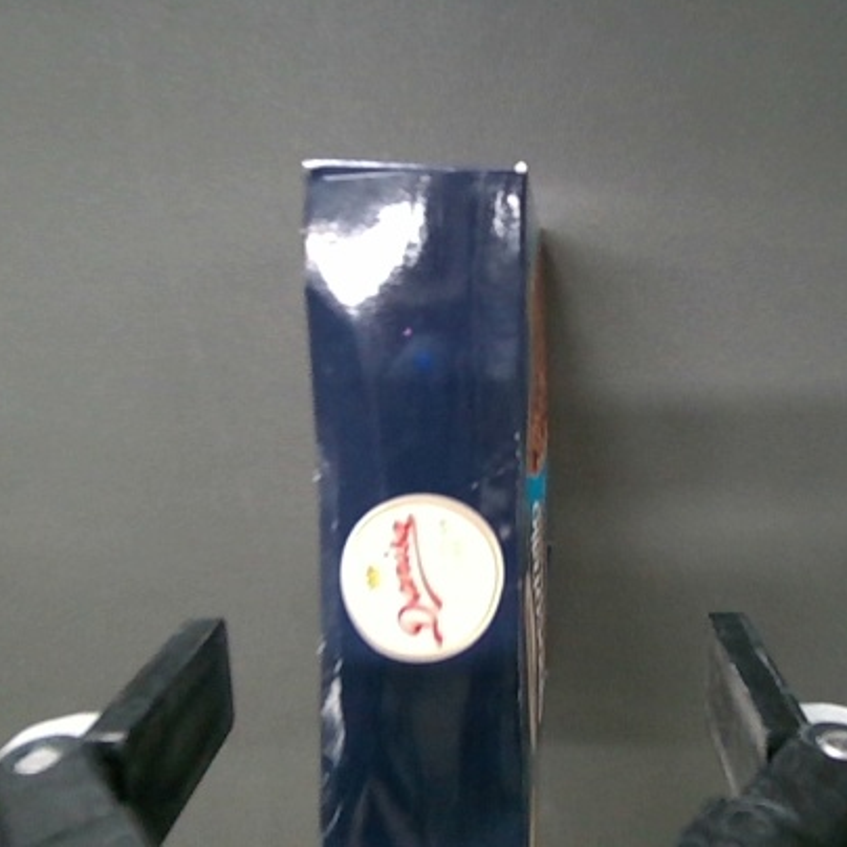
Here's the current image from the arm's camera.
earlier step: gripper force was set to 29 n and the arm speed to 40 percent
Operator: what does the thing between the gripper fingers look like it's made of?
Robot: it looks like glossy printed cardboard.
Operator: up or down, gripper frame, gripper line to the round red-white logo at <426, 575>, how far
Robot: up: 13 millimetres
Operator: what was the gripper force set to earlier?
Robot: 29 n
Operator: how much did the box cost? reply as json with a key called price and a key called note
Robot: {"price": null, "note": "can't tell the price from the photo"}
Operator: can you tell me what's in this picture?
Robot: a shiny dark blue box with a round cream label and red script on it sits against a plain grey surface, with two dark gripper fingers at the lower corners.
